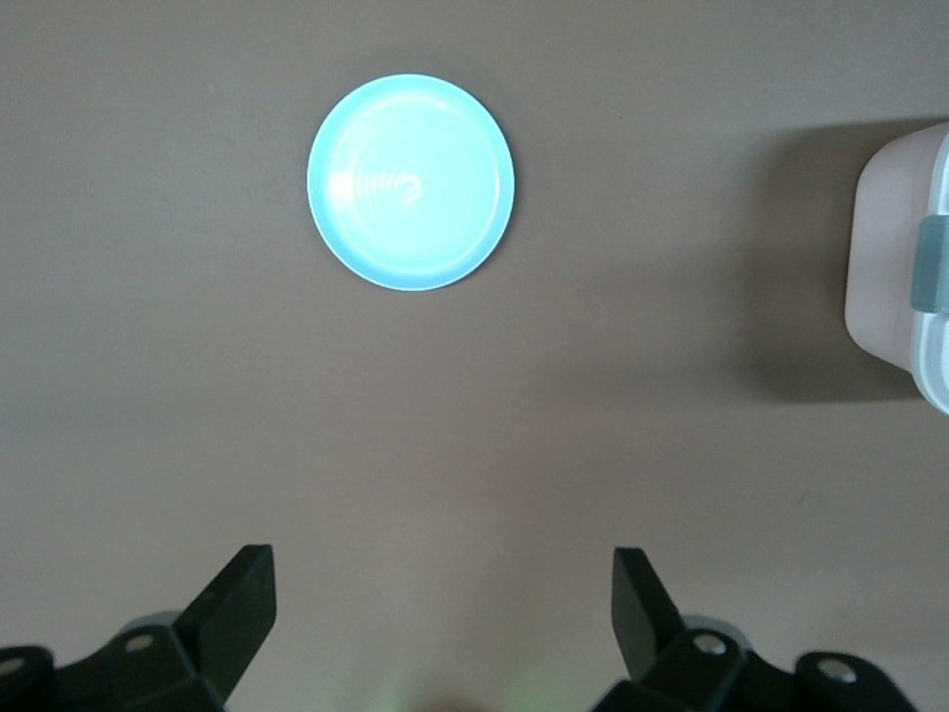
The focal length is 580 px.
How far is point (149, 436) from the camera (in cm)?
59.9
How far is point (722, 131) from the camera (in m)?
0.508
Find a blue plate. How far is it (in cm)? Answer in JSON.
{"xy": [409, 171], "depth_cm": 51.6}
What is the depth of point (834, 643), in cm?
63.5
